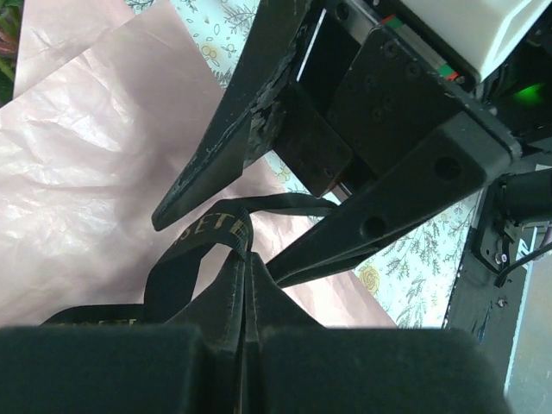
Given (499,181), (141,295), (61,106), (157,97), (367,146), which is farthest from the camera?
(499,181)

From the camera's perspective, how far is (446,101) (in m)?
0.114

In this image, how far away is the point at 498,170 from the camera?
106mm

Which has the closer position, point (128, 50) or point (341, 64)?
point (341, 64)

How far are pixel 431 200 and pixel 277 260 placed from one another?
6.2cm

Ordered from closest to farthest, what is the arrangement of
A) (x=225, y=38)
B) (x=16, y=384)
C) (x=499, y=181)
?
1. (x=16, y=384)
2. (x=225, y=38)
3. (x=499, y=181)

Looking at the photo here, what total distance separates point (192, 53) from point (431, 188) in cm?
15.3

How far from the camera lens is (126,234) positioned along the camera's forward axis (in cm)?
20.6

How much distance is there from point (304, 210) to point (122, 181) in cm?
10.5

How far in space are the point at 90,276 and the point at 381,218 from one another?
15.8cm

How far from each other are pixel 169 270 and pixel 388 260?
280mm

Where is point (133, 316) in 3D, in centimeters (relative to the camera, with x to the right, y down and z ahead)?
(-8.4, 6.4, 21.1)

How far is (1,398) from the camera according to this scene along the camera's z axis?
28mm

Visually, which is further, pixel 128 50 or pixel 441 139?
pixel 128 50

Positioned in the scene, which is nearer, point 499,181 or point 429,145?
point 429,145

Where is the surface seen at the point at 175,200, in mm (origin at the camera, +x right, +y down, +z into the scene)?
(-45, -3, 163)

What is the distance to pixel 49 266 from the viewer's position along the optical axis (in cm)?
18.3

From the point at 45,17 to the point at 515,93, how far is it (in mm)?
249

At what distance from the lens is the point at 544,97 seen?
0.190 m

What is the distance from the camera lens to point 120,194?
0.198 metres

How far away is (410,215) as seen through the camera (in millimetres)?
123

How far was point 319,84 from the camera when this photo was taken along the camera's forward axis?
0.511 feet

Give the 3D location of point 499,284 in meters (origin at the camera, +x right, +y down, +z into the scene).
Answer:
(0.268, 0.093, 0.459)
